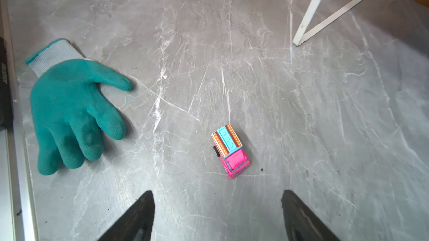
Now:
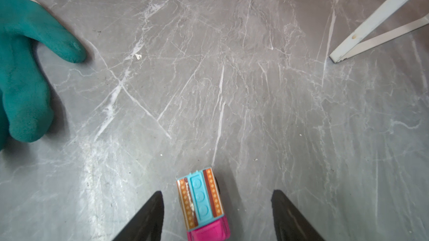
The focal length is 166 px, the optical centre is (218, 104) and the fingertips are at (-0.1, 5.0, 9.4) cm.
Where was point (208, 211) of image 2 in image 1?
[233, 145]
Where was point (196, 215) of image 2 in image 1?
[227, 148]
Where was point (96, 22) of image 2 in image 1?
[132, 63]
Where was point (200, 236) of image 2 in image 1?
[231, 159]
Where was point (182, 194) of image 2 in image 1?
[216, 140]
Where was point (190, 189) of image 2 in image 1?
[220, 136]
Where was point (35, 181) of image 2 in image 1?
[126, 163]
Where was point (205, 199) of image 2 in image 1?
[230, 139]
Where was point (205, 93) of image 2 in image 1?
[214, 88]
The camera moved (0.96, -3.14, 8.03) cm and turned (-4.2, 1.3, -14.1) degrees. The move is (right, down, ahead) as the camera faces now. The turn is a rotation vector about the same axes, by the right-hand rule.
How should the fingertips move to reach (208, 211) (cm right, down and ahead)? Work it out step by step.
Same point in image 1: (233, 145)
Lens distortion: small
Without the rotation = (233, 145) rotated by (4.2, -1.3, 14.1) degrees = (220, 134)
Parallax in y = 134 - 211 = -77 px
Pixels from centre = 134 - 104 = 30 px
Depth = (focal length * move down - pixels from centre * move ahead) / parallax = (166 * (-3.14) - 30 * 8.03) / (-77) = (-521.24 - 240.9) / (-77) = -762.14 / (-77) = 9.9 cm
Right of the camera ≈ -0.6 cm
Down from the camera ≈ 6.0 cm
From the fingertips = (right, down, depth) - fingertips = (-0.6, 6.0, 9.9) - (-0.1, 5.0, 9.4) = (-0.5, 1.0, 0.5) cm
Would the fingertips close on that exact spot? maybe
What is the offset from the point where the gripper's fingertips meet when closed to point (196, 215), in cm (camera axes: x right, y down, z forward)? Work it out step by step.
Same point in image 1: (227, 148)
Lens distortion: small
Without the rotation = (227, 148) rotated by (4.2, -1.3, 14.1) degrees = (214, 136)
Parallax in y = 136 - 215 = -79 px
Pixels from centre = 136 - 104 = 32 px
Depth = (focal length * move down - pixels from centre * move ahead) / parallax = (166 * (-3.14) - 32 * 8.03) / (-79) = (-521.24 - 256.96) / (-79) = -778.2 / (-79) = 9.9 cm
Right of the camera ≈ -1.2 cm
Down from the camera ≈ 6.2 cm
From the fingertips = (right, down, depth) - fingertips = (-1.2, 6.2, 9.9) - (-0.1, 5.0, 9.4) = (-1.1, 1.2, 0.5) cm
Would the fingertips close on that exact spot? maybe
